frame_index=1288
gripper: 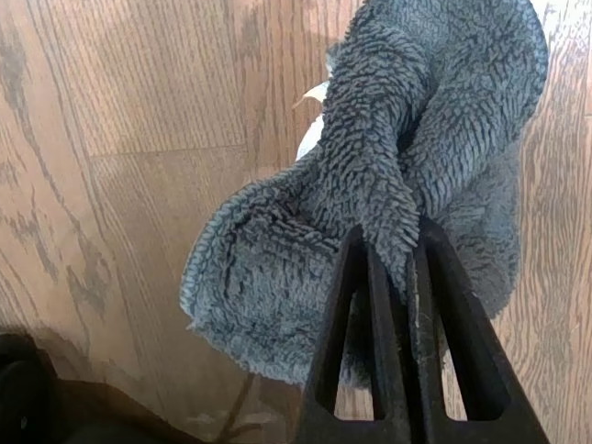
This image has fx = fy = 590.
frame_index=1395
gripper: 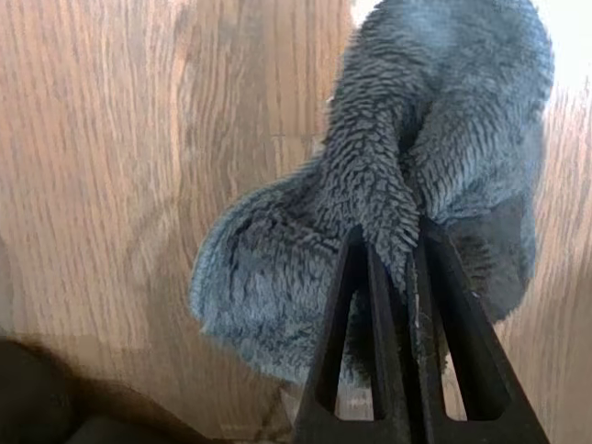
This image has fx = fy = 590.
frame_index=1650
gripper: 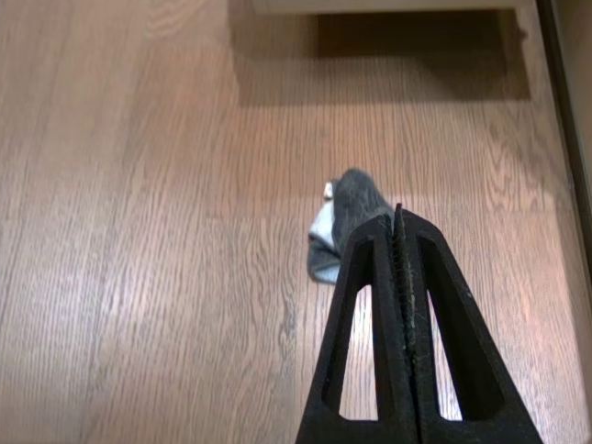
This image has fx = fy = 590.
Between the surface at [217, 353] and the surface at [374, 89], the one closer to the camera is the surface at [217, 353].
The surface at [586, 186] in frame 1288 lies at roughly 44.9 centimeters from the camera.
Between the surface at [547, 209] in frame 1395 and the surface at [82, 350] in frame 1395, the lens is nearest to the surface at [547, 209] in frame 1395.
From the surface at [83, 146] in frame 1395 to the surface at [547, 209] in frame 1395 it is 37.3 centimeters.
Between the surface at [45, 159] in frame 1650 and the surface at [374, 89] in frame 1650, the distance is 49.1 centimeters.
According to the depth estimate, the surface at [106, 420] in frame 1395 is 52.0 centimeters from the camera.
